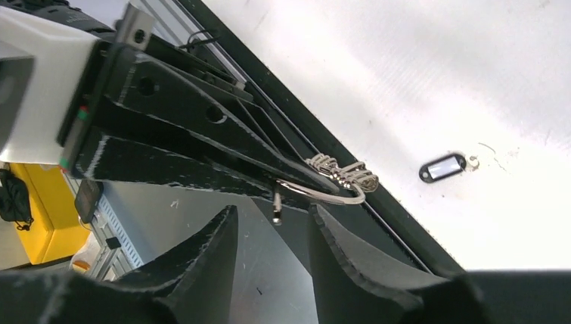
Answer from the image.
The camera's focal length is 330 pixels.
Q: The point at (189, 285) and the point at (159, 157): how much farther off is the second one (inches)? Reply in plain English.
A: Seen from the camera, the point at (159, 157) lies further off than the point at (189, 285) by about 3.2 in.
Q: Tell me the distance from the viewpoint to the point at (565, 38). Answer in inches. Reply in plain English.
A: Measured from the camera, the point at (565, 38) is 11.8 in away.
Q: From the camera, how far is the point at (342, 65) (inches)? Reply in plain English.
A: In camera coordinates, the point at (342, 65) has a depth of 16.2 in.
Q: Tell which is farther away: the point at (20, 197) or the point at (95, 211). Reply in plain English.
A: Comparing the point at (95, 211) and the point at (20, 197), the more distant object is the point at (20, 197).
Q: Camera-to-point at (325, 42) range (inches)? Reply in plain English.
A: The camera sees the point at (325, 42) at a depth of 16.7 in.
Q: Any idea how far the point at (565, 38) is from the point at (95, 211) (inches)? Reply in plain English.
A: The distance from the point at (565, 38) to the point at (95, 211) is 35.1 in.
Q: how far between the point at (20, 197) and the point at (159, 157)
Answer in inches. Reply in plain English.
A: The Euclidean distance from the point at (20, 197) to the point at (159, 157) measures 97.7 in.
